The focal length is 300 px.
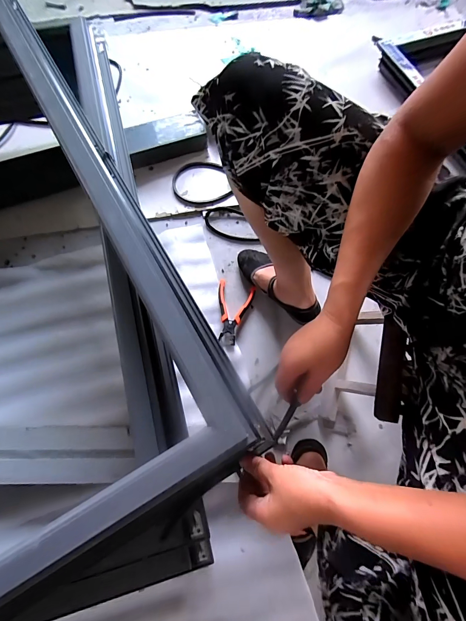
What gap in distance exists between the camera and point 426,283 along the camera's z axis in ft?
1.237

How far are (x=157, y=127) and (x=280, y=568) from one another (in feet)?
3.634

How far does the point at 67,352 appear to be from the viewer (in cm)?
70.9

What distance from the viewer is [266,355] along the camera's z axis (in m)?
0.724

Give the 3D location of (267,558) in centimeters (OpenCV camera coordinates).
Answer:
(6.2, 45.0, 54.9)

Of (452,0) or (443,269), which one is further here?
(452,0)

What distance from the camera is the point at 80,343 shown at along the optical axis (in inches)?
28.25

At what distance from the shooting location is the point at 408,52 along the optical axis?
1.070 meters

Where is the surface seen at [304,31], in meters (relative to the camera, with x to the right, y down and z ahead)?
(0.279, -1.087, 1.181)

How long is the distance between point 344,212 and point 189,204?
570 mm

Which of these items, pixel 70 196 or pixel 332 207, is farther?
pixel 70 196

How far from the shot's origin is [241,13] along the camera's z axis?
117.9 cm

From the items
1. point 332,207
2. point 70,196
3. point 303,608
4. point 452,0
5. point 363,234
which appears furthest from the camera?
point 452,0

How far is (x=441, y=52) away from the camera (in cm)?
109.2

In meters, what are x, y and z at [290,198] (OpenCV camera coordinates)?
(0.079, -0.153, 0.414)

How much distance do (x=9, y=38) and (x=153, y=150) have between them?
371 mm

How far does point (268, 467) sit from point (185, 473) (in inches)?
3.73

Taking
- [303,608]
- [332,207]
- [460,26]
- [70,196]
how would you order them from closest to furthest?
[332,207], [303,608], [70,196], [460,26]

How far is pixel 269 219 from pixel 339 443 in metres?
0.506

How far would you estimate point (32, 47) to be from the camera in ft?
1.921

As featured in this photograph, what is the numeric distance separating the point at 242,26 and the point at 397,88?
0.626 m

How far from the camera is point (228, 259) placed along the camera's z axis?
2.669ft

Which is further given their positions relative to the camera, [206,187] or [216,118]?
[206,187]
